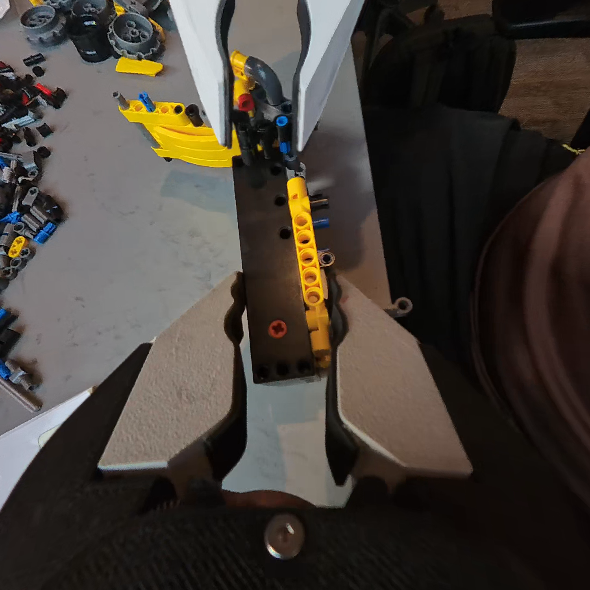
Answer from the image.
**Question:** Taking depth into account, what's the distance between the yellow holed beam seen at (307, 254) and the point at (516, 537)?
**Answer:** Approximately 4.0 inches

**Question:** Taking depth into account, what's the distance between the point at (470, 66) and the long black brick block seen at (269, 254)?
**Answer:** Approximately 29.8 inches

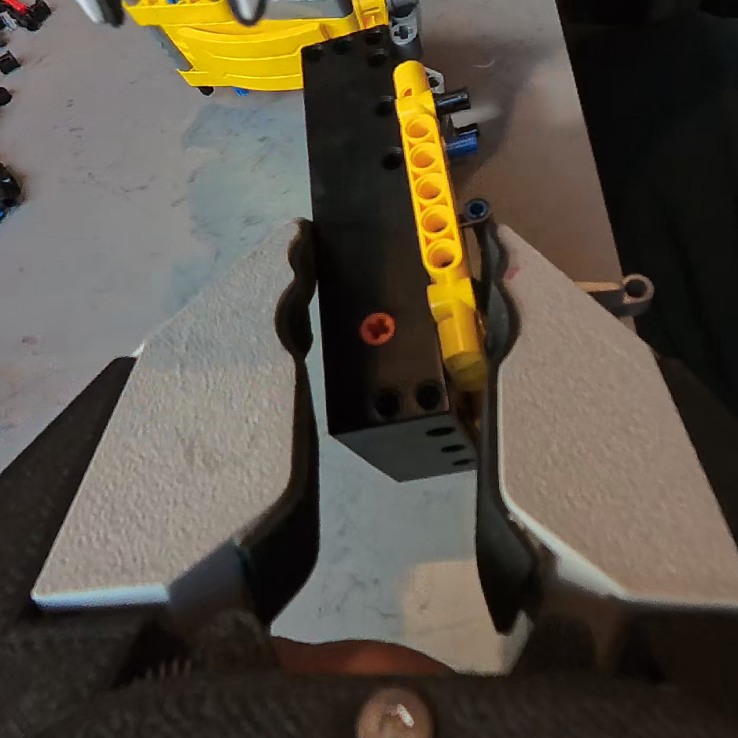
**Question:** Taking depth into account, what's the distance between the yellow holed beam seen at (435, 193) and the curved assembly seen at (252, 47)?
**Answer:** Approximately 4.1 inches

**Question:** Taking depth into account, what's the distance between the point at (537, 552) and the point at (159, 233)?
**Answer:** Approximately 7.5 inches

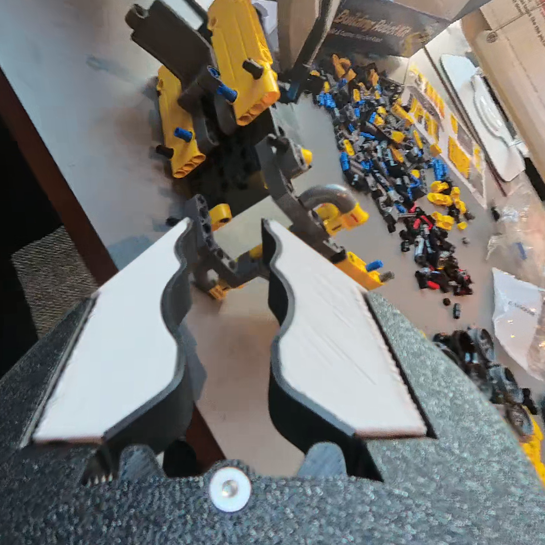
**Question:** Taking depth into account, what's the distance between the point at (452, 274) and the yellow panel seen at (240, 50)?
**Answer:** Approximately 11.5 inches

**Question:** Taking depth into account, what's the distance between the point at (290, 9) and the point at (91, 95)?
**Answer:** Approximately 4.2 inches

